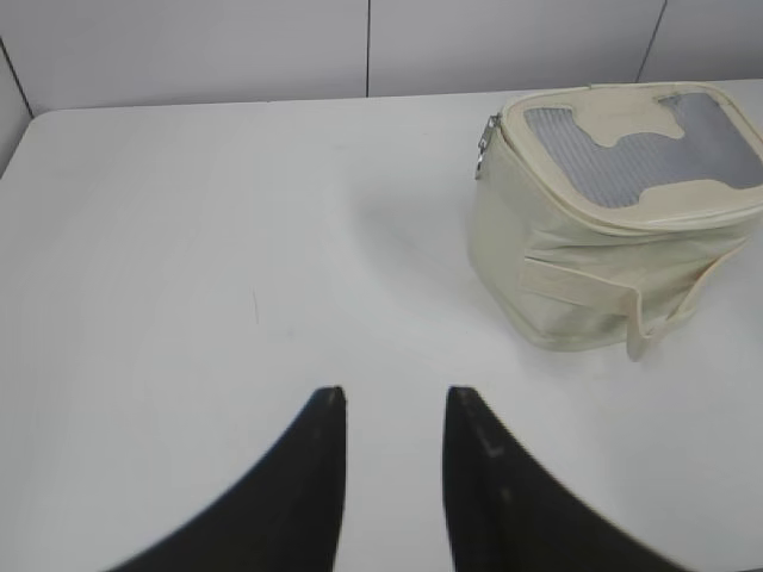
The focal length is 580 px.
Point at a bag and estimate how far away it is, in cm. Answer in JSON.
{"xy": [621, 191], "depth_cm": 34.7}
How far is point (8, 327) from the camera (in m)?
0.437
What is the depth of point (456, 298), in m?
0.476
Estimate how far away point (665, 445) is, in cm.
39.5
